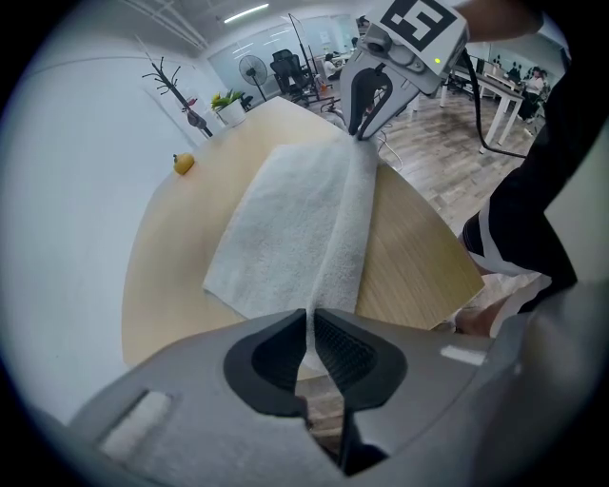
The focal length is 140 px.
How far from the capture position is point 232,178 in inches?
11.30

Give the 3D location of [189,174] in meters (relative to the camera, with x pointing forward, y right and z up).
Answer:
(0.446, -0.458, 0.261)

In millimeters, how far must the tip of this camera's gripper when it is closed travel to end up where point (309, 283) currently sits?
33

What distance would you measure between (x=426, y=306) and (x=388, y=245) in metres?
0.067

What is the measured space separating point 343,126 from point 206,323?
1.552 m

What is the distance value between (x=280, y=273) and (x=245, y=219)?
0.110 metres

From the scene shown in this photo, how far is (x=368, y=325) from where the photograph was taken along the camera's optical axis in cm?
7.1

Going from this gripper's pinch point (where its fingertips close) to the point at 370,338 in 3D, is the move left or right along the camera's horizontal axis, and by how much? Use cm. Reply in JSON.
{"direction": "right", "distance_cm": 2.3}

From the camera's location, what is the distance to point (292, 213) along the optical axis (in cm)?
18.5

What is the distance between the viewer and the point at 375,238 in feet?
0.457

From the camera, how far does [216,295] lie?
0.570ft

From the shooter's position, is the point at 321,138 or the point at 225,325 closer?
the point at 225,325

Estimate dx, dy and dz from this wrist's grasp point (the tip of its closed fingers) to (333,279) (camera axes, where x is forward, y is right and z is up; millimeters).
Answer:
(28, 19, 15)

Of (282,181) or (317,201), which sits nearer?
(317,201)

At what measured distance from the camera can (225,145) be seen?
0.426m

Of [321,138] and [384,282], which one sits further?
[321,138]

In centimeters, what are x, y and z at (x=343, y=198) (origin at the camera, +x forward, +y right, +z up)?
(16.6, 4.4, 5.1)

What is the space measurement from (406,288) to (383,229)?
6.3 centimetres

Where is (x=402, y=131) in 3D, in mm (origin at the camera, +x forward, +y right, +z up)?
(1211, 1083, 1232)

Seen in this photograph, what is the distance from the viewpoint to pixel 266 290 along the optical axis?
15.3 centimetres

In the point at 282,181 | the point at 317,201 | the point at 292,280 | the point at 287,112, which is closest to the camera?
the point at 292,280

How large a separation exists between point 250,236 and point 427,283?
0.700ft

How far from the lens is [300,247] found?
0.529 ft

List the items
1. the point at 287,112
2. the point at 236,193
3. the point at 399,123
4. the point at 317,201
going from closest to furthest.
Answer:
the point at 317,201 < the point at 236,193 < the point at 287,112 < the point at 399,123

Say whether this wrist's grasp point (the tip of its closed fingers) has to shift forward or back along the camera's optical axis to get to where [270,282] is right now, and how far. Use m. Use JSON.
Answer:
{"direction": "forward", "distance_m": 0.046}

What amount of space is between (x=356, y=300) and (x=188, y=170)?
74.0 cm

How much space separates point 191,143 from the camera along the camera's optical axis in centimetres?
127.7
